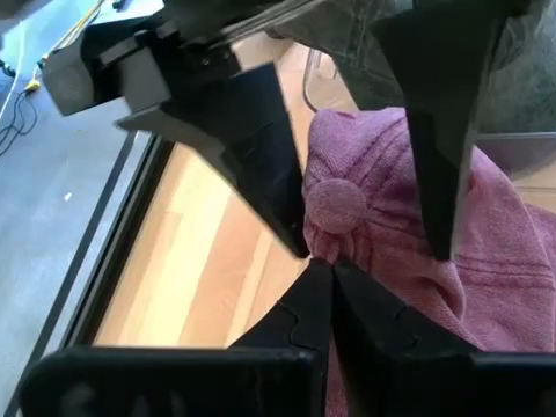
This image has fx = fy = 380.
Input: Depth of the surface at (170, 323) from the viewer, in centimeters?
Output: The depth is 34.4 centimeters.
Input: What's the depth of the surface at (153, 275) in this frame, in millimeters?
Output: I'd estimate 376 millimeters.
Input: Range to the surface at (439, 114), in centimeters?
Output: Looks like 8.7 centimeters.
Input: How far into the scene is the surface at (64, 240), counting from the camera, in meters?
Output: I'd estimate 1.942 meters.
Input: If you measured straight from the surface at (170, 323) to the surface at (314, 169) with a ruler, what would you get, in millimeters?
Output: About 274 millimeters apart.
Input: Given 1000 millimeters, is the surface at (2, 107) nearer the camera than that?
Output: no
